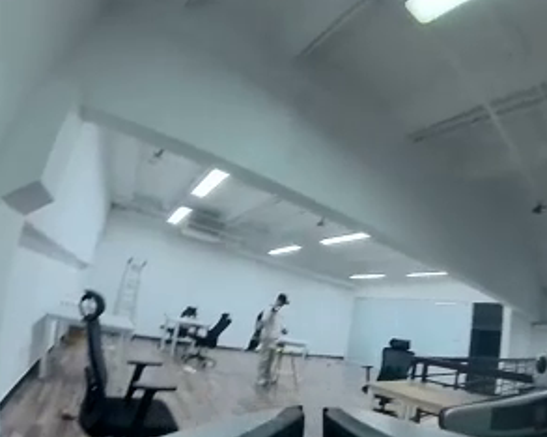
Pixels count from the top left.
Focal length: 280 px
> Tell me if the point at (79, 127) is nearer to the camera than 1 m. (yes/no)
No.
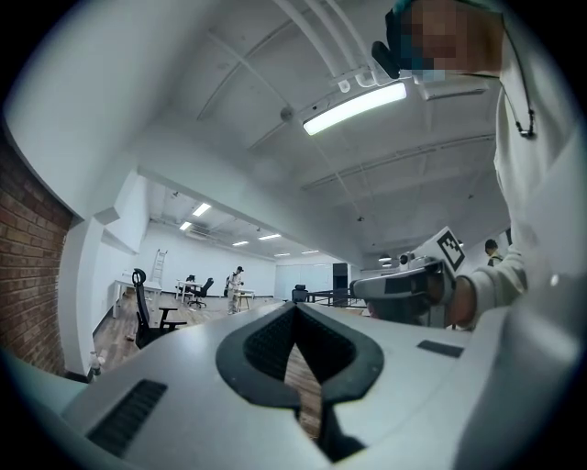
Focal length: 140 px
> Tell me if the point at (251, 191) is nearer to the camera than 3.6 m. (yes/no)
Yes.
